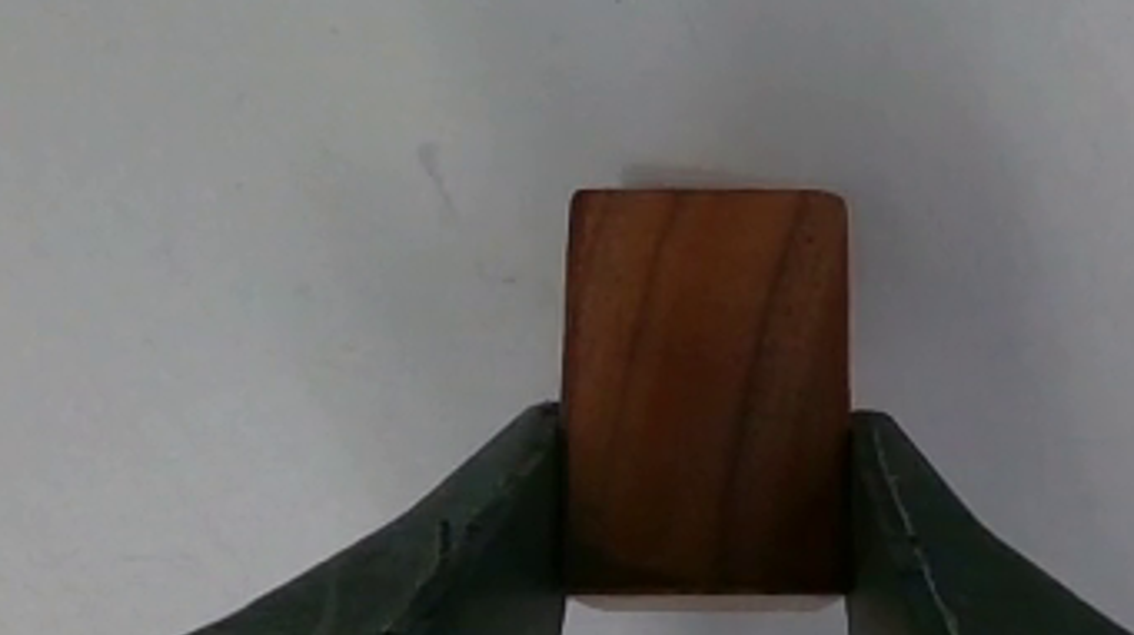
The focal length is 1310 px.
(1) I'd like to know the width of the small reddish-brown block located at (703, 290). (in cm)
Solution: 3 cm
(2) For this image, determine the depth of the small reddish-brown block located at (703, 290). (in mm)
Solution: 135 mm
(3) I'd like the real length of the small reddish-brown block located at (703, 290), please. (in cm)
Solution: 4 cm
